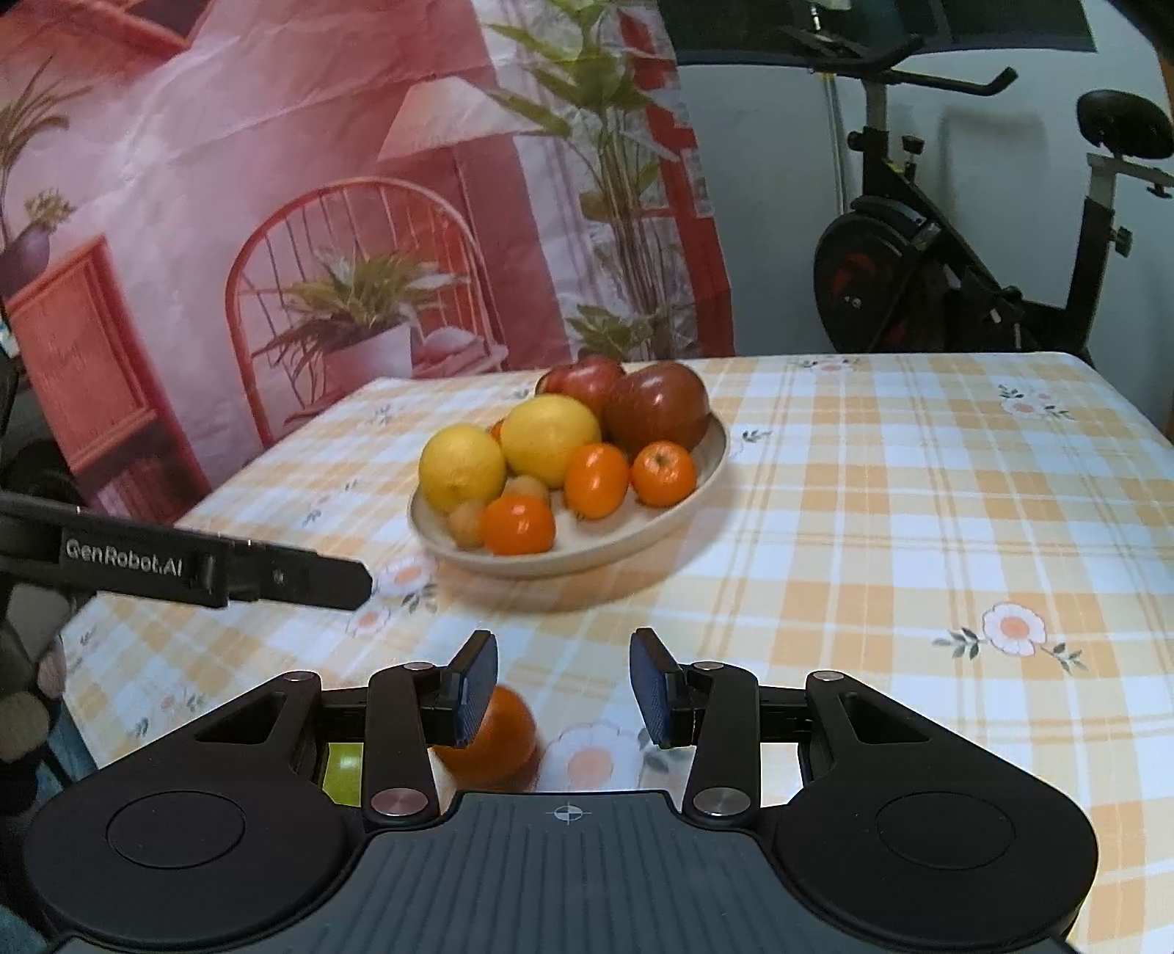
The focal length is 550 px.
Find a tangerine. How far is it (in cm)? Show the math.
Pixel: (515, 525)
Edges: (481, 525), (555, 525)
Apparent span = 555 - 481 = 74 px
True span: about 3.8 cm
Distance from the camera = focal length * true span / apparent span = 550 * 3.8 / 74 = 28.2 cm
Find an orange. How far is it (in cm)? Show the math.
Pixel: (593, 488)
Edges: (589, 518), (604, 443)
Apparent span = sqrt((604 - 589)^2 + (518 - 443)^2) = 76 px
True span: about 4.2 cm
Distance from the camera = focal length * true span / apparent span = 550 * 4.2 / 76 = 30.4 cm
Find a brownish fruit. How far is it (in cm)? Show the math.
Pixel: (658, 402)
Edges: (604, 415), (708, 401)
Apparent span = sqrt((708 - 604)^2 + (415 - 401)^2) = 105 px
True span: about 6.2 cm
Distance from the camera = focal length * true span / apparent span = 550 * 6.2 / 105 = 32.5 cm
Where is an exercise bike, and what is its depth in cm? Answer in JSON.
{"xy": [899, 279], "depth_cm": 99.9}
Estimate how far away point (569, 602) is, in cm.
25.8
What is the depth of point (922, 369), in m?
0.372
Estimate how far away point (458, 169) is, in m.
0.722
